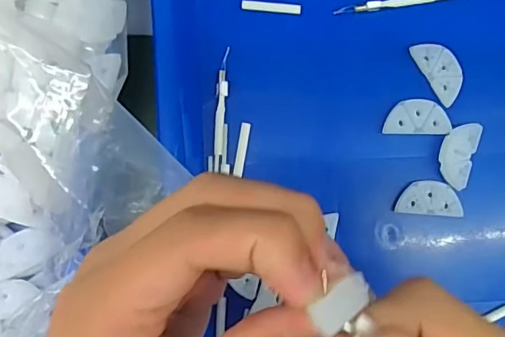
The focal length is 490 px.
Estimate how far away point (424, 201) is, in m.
0.282
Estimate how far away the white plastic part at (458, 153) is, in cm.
28.3
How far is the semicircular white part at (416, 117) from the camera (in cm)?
28.4
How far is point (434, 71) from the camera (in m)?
0.282
